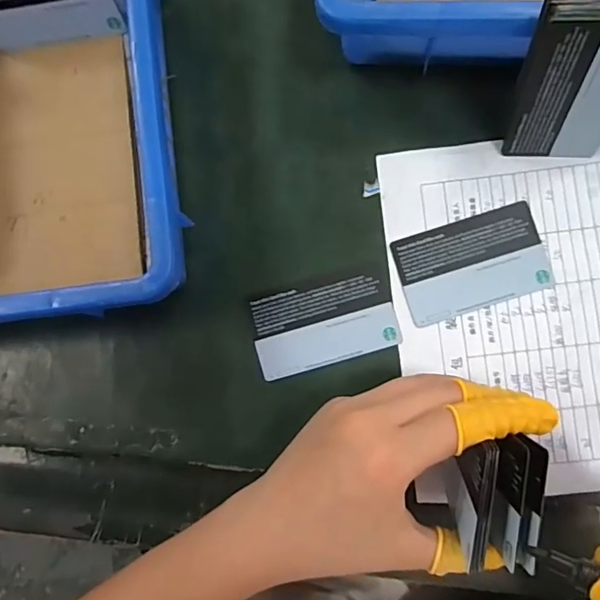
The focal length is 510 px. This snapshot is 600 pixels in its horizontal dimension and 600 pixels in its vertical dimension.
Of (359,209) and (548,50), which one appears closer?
(548,50)

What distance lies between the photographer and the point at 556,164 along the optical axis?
300 millimetres

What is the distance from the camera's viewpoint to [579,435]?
0.279 meters

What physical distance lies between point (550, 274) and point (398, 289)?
89 millimetres

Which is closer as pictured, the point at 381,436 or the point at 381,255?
the point at 381,436

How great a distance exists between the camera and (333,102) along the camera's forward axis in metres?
0.318

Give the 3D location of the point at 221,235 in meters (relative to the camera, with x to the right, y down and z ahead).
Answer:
(-0.047, -0.038, 0.317)

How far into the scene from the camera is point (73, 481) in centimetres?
31.4

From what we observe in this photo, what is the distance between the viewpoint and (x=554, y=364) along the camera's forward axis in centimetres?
28.6

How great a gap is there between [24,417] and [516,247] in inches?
12.32

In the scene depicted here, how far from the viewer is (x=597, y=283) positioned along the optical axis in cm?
28.8

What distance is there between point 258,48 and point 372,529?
28.2 centimetres

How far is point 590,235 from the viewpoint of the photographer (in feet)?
0.961

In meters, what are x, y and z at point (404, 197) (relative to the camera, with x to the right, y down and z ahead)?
(0.063, -0.060, 0.306)

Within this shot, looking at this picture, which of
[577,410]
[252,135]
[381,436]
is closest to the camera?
[381,436]

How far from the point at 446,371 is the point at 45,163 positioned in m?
0.267

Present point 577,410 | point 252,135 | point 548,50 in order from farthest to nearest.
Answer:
point 252,135 → point 577,410 → point 548,50

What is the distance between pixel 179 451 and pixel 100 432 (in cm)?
4.9

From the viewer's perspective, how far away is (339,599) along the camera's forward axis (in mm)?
374

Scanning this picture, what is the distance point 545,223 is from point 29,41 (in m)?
0.330

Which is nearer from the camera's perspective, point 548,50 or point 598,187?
point 548,50

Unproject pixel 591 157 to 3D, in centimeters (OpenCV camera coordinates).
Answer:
(17.3, -8.3, 29.8)

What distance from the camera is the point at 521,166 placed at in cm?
30.3
